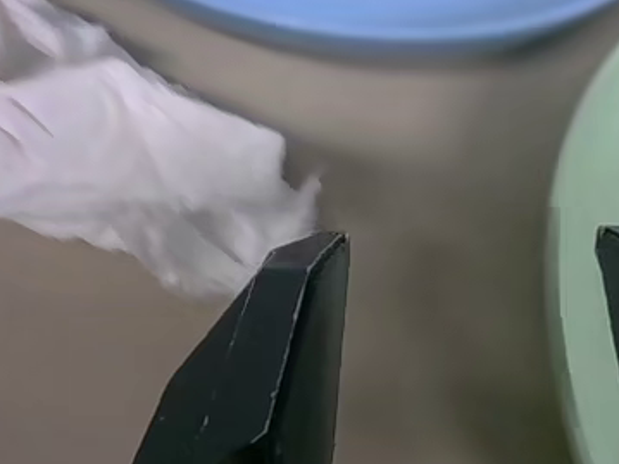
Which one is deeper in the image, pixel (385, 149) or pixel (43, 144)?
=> pixel (385, 149)
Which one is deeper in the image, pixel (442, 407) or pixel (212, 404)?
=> pixel (442, 407)
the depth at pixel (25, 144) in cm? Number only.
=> 10.8
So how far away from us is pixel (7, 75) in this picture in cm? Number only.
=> 11.7
